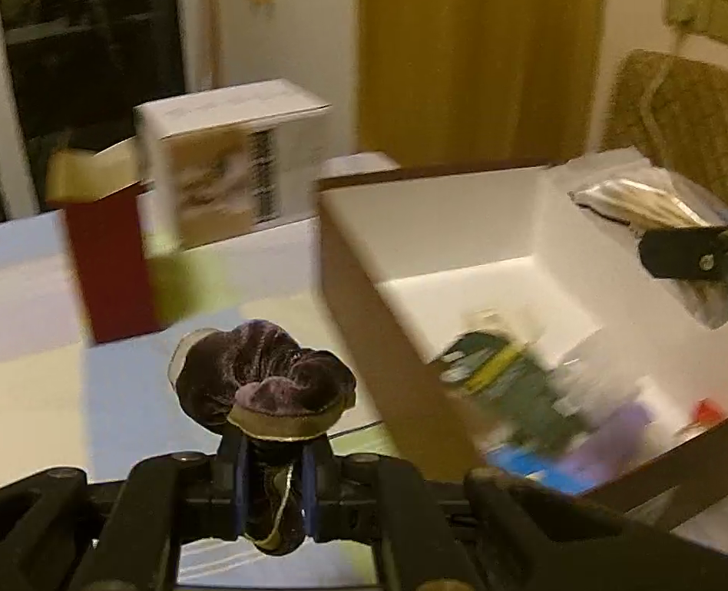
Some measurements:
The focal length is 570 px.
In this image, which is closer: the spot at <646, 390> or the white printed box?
spot at <646, 390>
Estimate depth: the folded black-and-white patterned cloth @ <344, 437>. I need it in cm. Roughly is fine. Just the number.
Folded black-and-white patterned cloth not visible.
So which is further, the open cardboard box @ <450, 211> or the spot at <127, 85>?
spot at <127, 85>
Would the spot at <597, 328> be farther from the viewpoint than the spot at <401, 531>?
Yes.
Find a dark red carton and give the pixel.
<110, 265>
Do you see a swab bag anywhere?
Yes.
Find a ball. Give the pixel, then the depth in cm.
Not found.
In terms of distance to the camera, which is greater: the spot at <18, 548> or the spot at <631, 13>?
spot at <631, 13>
